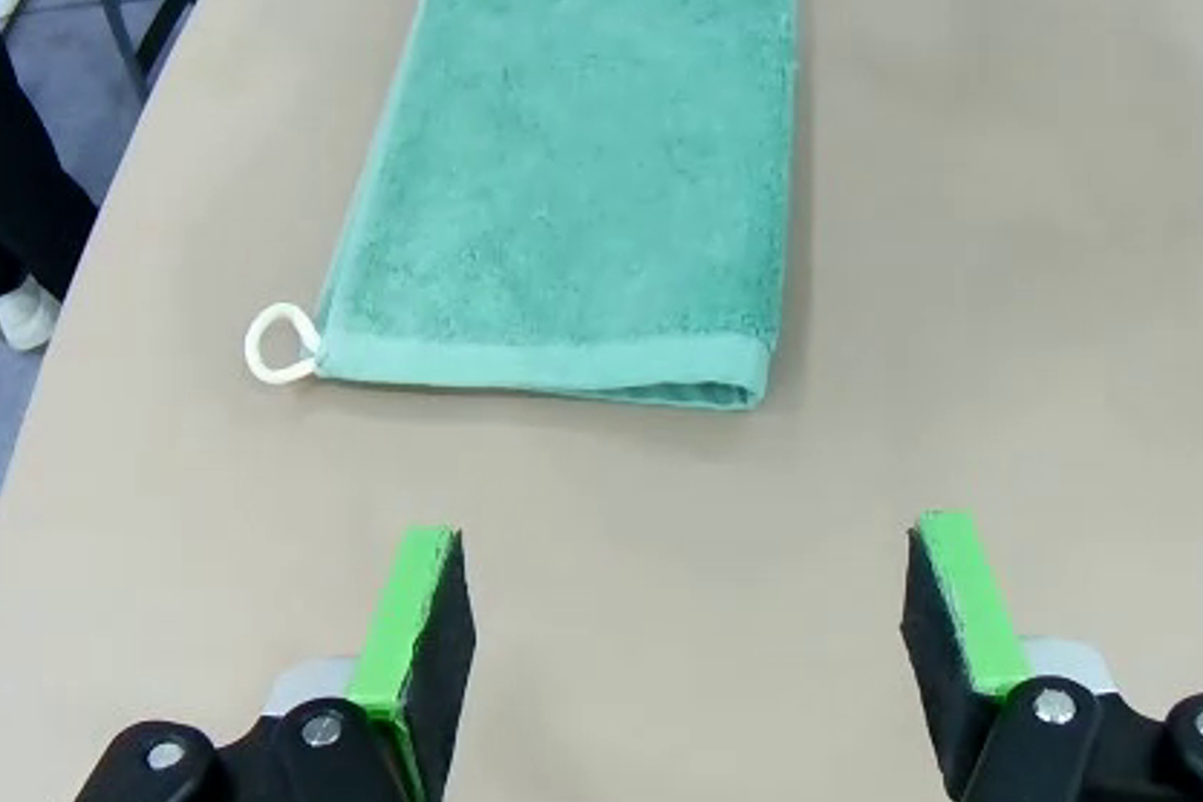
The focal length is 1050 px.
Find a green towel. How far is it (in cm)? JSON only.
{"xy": [563, 229], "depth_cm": 40.2}
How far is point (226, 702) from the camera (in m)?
0.312
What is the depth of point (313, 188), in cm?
41.7
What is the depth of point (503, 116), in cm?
43.1
